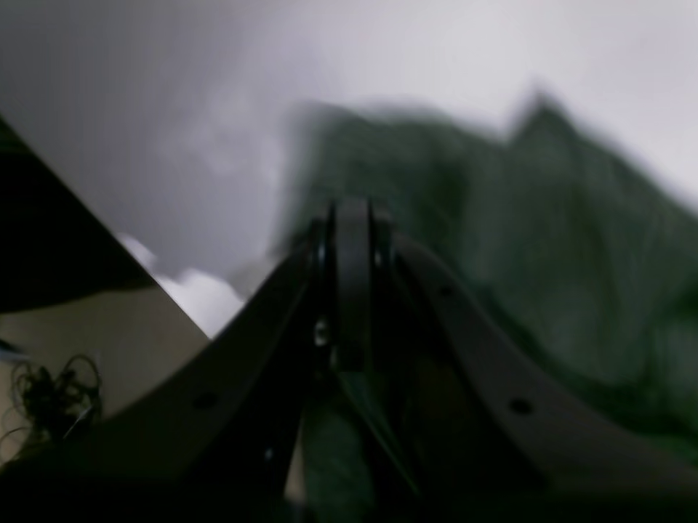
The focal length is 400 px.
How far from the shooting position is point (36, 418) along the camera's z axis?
211.8 cm

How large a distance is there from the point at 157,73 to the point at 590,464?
296 millimetres

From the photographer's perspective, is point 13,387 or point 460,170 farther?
point 13,387

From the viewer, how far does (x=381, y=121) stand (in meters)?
0.20

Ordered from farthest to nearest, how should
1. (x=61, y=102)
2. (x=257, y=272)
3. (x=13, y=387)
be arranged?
(x=13, y=387) → (x=61, y=102) → (x=257, y=272)

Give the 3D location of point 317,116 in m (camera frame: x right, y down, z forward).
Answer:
(-0.016, -0.077, 0.211)

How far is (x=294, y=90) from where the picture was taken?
0.703 feet

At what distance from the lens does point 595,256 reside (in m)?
0.15

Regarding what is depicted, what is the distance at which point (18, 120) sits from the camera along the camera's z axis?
33.9 cm

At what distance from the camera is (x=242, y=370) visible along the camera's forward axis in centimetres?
6.3

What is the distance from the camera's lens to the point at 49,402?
2030 mm

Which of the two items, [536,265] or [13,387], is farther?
[13,387]

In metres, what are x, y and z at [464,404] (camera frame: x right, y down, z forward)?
(0.018, 0.023, 0.063)

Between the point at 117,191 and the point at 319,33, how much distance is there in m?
0.19

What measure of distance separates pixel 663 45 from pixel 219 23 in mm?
214

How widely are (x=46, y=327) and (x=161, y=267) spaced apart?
6.940 ft

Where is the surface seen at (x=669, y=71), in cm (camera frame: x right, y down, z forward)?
(11.8, -7.0, 14.2)

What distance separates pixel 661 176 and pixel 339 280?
13.9cm

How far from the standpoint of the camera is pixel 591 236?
6.02 inches

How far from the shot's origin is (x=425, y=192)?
0.590 ft

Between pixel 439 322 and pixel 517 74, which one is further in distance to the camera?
pixel 517 74

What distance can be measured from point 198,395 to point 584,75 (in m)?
0.18

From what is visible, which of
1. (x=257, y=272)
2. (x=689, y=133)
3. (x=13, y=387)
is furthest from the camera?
(x=13, y=387)
